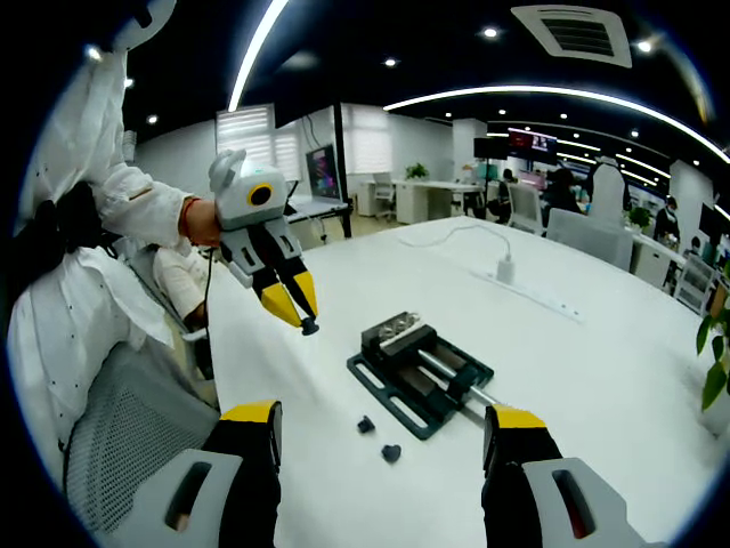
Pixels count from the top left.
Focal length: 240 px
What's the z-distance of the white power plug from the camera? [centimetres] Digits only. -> 48.1
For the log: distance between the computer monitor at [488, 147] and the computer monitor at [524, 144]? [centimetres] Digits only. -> 117.6
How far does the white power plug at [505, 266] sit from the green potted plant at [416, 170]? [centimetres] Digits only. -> 422.8
